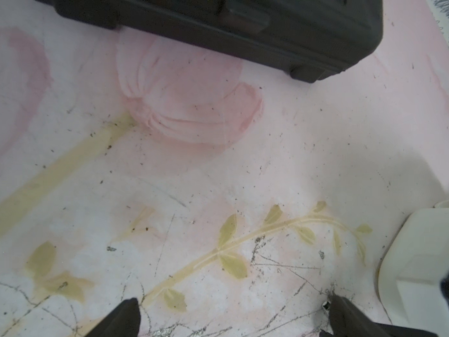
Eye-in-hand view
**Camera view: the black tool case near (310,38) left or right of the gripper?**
right

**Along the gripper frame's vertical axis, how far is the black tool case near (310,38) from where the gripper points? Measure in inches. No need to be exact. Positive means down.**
-4

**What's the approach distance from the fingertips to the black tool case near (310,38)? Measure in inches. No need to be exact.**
4

